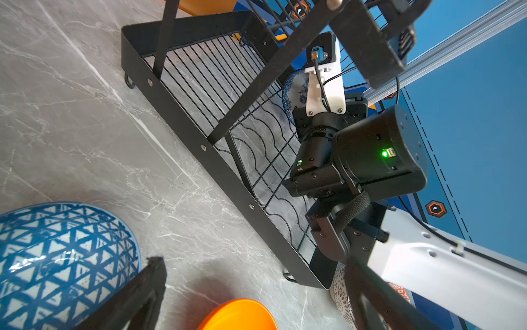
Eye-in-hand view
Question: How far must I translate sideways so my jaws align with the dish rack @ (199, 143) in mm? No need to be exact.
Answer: Left 75 mm

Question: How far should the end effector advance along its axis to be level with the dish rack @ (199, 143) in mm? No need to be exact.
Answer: 174 mm

